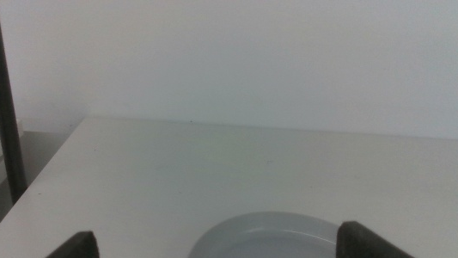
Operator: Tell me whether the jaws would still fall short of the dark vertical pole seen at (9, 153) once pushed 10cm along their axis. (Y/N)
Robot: Y
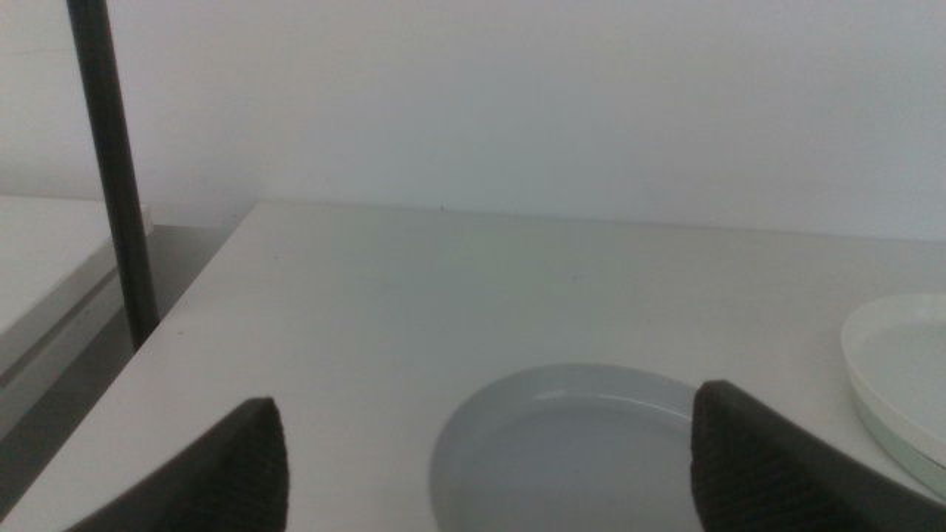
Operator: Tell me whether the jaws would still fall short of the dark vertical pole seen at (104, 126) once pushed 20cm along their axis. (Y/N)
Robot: Y
